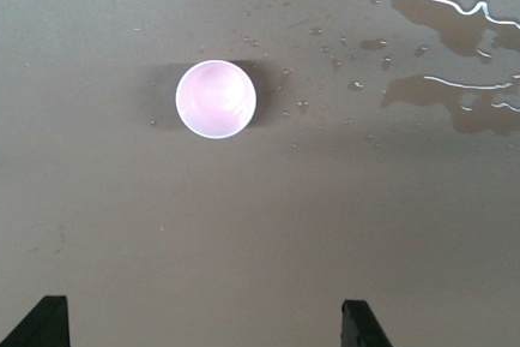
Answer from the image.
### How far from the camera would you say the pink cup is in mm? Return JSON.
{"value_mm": 488}

